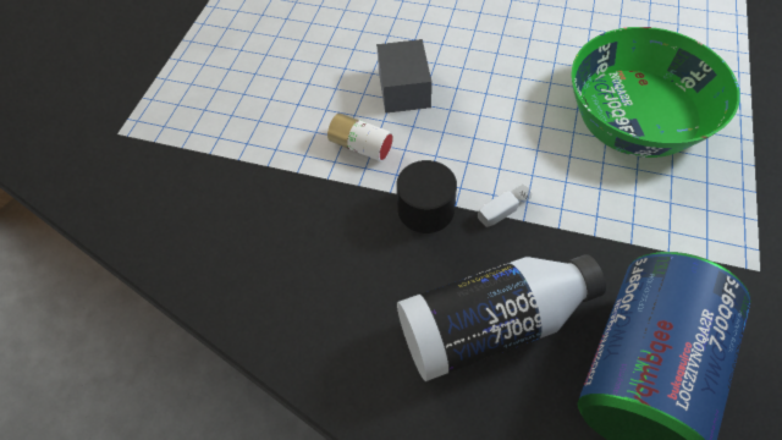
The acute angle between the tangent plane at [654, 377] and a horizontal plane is 15°.
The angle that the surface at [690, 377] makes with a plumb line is 78°.
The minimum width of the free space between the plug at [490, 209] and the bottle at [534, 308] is 49mm.
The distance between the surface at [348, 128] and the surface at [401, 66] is 78mm.
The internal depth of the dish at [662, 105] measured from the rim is 36mm.
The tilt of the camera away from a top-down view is 32°.
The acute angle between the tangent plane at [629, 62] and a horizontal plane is 65°.
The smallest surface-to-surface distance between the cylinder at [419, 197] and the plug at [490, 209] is 18mm.
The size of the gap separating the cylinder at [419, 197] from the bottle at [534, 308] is 58mm.
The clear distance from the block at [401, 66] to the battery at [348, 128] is 30mm.
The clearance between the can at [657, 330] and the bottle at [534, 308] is 8mm.
